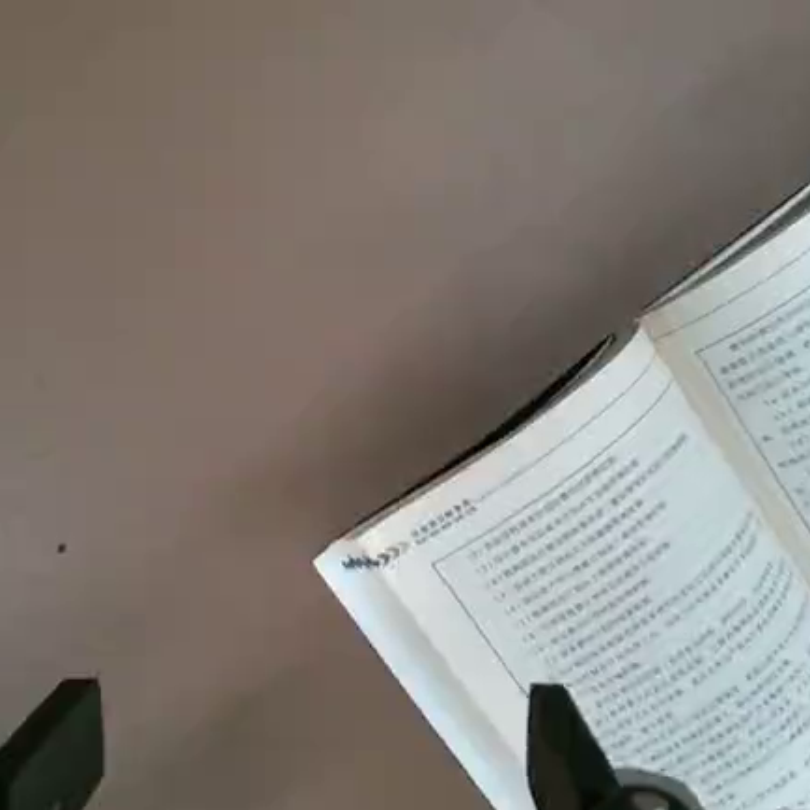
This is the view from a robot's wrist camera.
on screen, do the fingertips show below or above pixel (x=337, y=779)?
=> above
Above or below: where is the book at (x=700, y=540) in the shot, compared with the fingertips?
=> above
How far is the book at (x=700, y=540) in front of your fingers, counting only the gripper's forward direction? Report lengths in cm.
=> approximately 12.1 centimetres
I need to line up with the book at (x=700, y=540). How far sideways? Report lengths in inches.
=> 5.3 inches right
